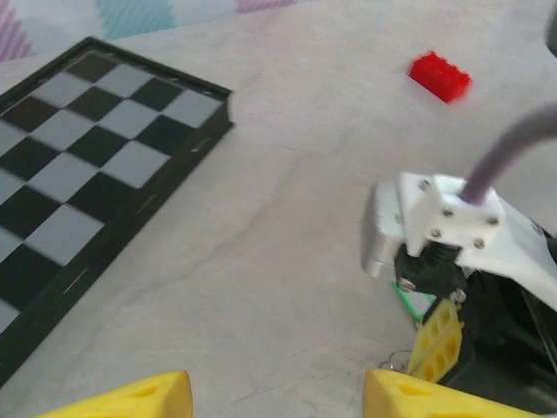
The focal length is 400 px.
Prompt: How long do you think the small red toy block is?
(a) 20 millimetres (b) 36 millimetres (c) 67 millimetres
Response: (c)

